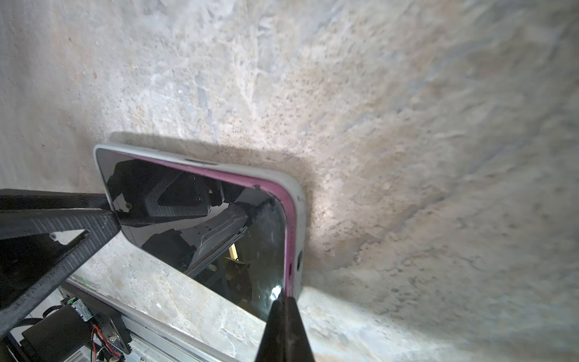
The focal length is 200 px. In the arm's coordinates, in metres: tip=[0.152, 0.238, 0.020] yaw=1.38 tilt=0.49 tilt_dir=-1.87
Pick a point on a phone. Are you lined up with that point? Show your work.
Phone: at (214, 217)
Where the gripper would land: (292, 282)
Gap right in the picture ≈ -0.039 m
Gap up in the picture ≈ 0.033 m
Picture right, in the arm's axes = (cos(yaw), sin(yaw)) = (cos(1.38), sin(1.38)) = (0.190, 0.982)
Picture up, in the arm's axes = (-sin(yaw), cos(yaw)) = (-0.982, 0.190)
Move = gap right * picture right + gap up * picture up = -0.039 * (0.190, 0.982) + 0.033 * (-0.982, 0.190) = (-0.040, -0.032) m
Target = tip + move = (0.152, 0.238) + (-0.040, -0.032) = (0.112, 0.206) m
Length of the move = sqrt((-0.040)^2 + (-0.032)^2) = 0.051 m
Lined up (within 0.02 m)? 0.051 >= 0.02, so no
